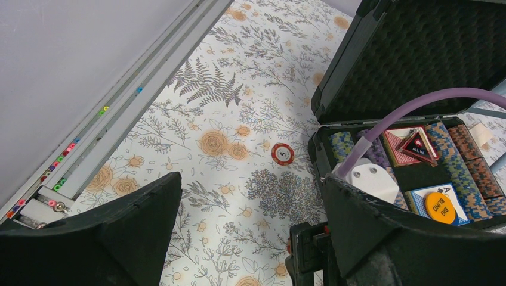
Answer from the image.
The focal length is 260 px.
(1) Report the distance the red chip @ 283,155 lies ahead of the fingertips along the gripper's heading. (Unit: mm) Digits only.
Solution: 185
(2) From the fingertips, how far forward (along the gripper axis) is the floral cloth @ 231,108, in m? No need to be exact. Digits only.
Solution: 0.25
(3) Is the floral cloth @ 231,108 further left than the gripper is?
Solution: yep
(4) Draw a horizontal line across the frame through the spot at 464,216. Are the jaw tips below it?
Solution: nope
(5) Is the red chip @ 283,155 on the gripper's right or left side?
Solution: right
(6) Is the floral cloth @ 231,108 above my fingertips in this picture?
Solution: yep
